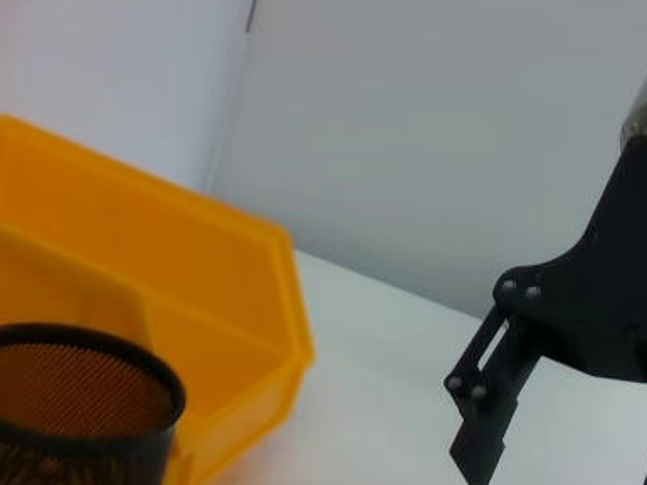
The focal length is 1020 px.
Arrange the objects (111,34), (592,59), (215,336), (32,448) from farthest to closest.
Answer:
1. (592,59)
2. (111,34)
3. (215,336)
4. (32,448)

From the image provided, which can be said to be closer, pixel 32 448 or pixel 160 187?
pixel 32 448

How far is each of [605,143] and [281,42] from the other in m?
0.28

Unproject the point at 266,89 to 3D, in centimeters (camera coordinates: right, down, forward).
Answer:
(-4.8, -12.9, 87.6)

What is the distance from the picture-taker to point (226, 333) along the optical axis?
535mm

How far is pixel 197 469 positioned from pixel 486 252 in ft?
1.53

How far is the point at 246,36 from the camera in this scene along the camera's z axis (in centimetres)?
86.8

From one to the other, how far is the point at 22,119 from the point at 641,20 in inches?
17.93

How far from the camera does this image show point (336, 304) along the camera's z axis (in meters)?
0.78

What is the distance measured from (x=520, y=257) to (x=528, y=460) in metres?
0.26

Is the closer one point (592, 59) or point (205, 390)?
point (205, 390)

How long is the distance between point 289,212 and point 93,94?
25.7 centimetres

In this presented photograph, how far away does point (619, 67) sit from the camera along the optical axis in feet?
2.60

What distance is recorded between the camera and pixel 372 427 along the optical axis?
1.992 ft

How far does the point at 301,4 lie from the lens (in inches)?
33.39

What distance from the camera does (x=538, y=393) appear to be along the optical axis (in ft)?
2.37

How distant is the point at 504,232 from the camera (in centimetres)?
84.7

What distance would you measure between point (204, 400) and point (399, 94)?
0.38m

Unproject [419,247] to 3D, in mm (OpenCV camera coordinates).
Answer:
(82, 4, 872)

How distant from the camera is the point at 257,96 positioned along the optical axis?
880 millimetres

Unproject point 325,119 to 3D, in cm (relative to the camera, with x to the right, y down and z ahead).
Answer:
(0.2, -10.3, 86.8)

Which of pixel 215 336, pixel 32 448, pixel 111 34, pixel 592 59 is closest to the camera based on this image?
pixel 32 448

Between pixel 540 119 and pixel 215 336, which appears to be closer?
pixel 215 336
